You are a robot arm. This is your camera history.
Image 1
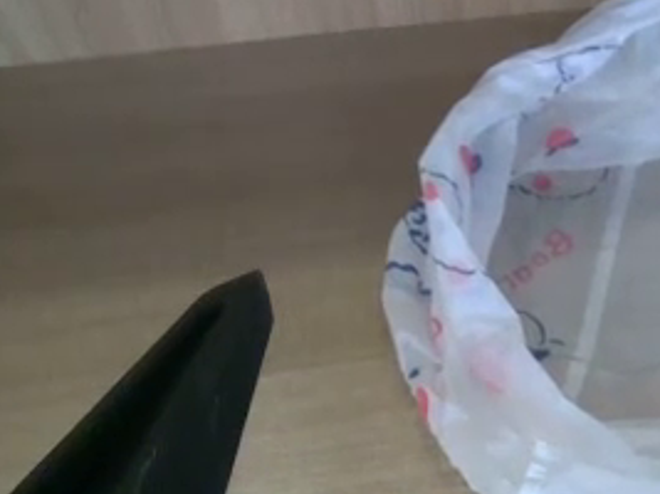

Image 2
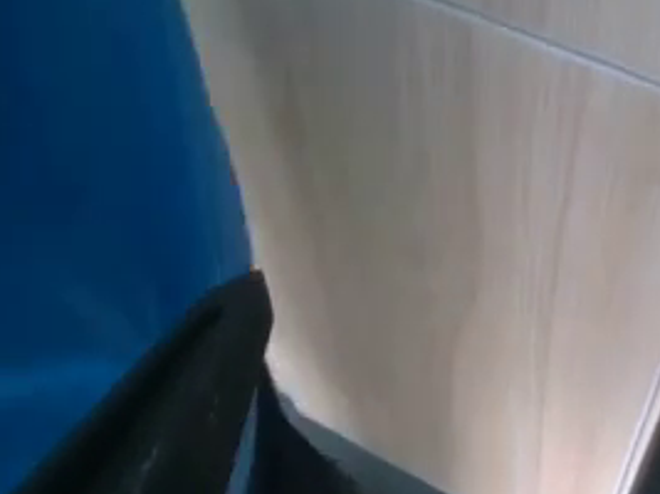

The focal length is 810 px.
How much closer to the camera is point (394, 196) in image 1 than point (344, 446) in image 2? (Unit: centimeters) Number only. 60.2
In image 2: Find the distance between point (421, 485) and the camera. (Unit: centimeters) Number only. 106.8
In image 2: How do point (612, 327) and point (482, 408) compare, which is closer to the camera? point (612, 327)
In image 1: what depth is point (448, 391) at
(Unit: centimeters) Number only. 35.5
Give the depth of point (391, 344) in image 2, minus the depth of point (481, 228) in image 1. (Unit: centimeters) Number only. 33.9
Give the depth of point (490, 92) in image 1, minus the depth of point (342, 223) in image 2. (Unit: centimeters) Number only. -22.5
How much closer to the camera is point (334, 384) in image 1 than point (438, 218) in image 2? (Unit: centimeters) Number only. 13.2
